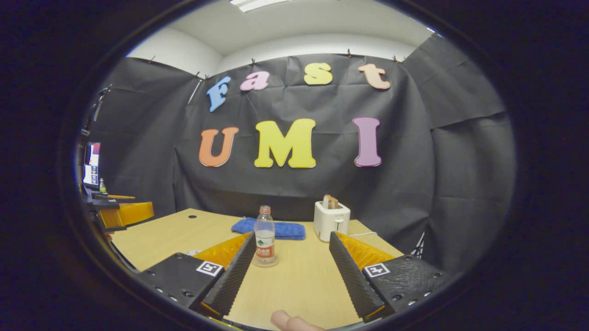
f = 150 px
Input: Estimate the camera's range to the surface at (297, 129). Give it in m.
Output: ~0.819 m
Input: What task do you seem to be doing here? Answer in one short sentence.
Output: I seem to be reaching for the bottle on the table.
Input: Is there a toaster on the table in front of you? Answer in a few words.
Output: Yes, a white one.
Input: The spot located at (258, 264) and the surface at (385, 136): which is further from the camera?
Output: the surface at (385, 136)
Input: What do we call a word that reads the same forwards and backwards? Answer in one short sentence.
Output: A word that reads the same in both directions is called a palindrome.
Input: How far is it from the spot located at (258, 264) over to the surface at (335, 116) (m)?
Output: ~0.873 m
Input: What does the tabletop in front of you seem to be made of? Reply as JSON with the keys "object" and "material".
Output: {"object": "tabletop", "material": "wood"}
